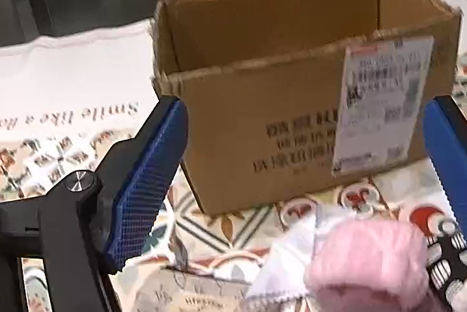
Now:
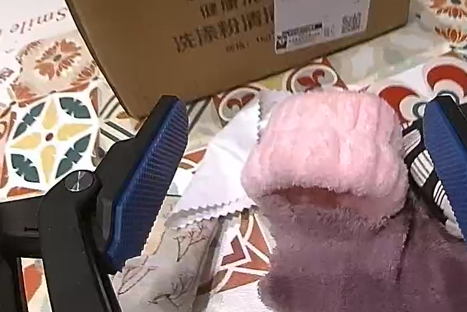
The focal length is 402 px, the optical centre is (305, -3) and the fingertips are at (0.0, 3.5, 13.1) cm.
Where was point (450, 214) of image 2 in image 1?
[456, 308]
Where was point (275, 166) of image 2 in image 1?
[334, 270]
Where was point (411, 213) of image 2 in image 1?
[428, 305]
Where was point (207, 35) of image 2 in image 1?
[279, 161]
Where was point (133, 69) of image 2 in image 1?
[217, 184]
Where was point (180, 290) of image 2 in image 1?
out of view
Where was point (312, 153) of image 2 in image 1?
[362, 264]
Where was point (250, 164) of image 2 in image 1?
[313, 267]
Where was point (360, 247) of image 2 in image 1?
out of view
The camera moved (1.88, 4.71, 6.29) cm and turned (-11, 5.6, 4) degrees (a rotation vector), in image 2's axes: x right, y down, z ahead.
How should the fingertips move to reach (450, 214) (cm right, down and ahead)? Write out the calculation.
In image 1: (456, 308)
Lens distortion: too large to triangulate
Depth ≈ 14.9 cm
Right of the camera ≈ 6.3 cm
Down from the camera ≈ 9.5 cm
From the fingertips = (right, down, depth) - fingertips = (6.3, 9.5, 14.9) - (0.0, 3.5, 13.1) = (6.3, 6.0, 1.8) cm
Between the fingers? no
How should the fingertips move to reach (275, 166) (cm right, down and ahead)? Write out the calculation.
In image 1: (334, 270)
Lens distortion: too large to triangulate
Depth ≈ 16.1 cm
Right of the camera ≈ -1.3 cm
Down from the camera ≈ 7.2 cm
From the fingertips = (right, down, depth) - fingertips = (-1.3, 7.2, 16.1) - (0.0, 3.5, 13.1) = (-1.3, 3.7, 3.0) cm
Between the fingers? no
